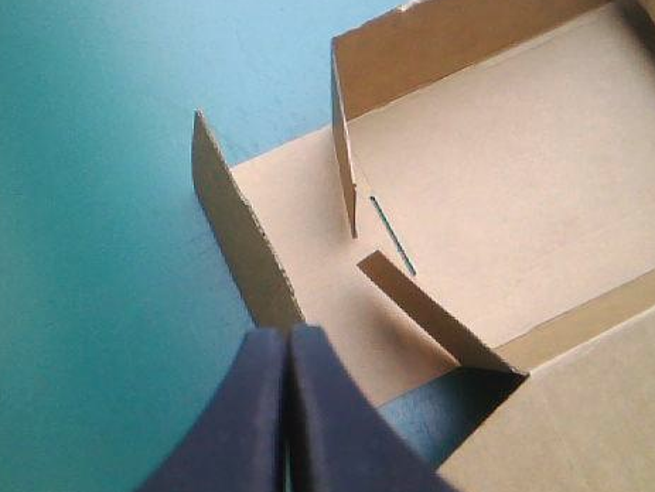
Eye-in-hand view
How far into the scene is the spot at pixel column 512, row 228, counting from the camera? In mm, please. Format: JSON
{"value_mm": 461}
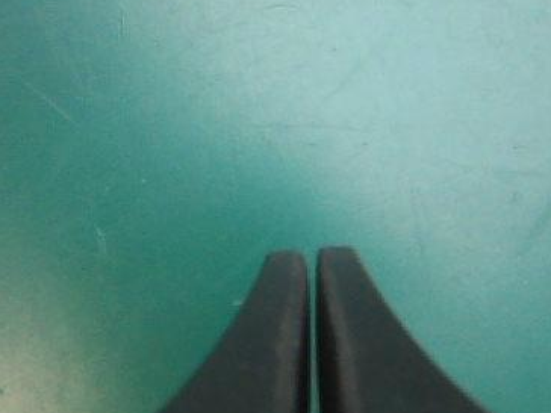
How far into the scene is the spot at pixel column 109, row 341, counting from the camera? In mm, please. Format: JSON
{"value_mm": 251}
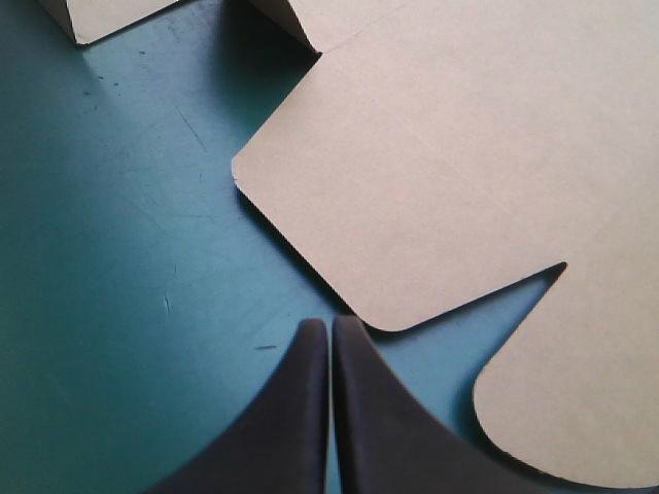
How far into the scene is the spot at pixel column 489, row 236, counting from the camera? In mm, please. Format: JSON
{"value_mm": 267}
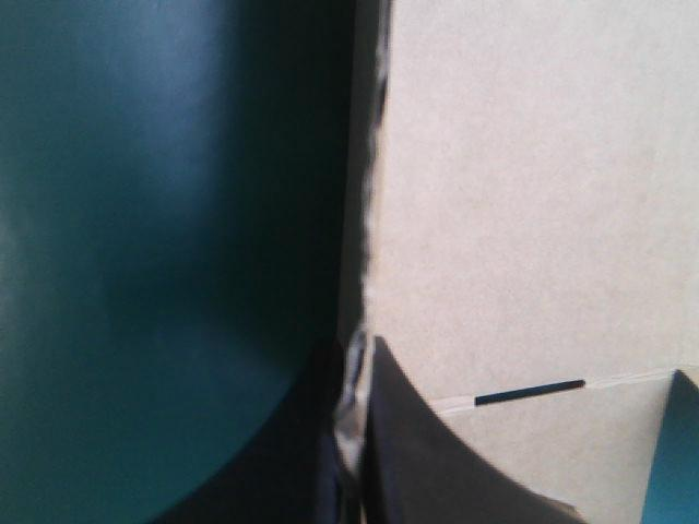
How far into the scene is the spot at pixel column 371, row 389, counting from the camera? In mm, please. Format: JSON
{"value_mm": 92}
